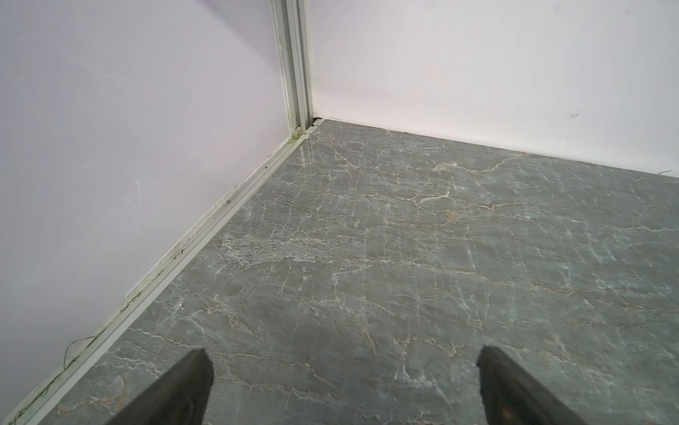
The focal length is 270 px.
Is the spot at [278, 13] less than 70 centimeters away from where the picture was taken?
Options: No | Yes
Yes
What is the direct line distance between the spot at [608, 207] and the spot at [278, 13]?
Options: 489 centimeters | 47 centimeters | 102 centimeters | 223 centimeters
47 centimeters
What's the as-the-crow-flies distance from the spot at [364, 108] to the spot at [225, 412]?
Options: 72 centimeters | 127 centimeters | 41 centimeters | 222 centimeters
41 centimeters
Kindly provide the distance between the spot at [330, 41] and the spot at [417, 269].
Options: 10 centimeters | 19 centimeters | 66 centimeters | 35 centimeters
35 centimeters
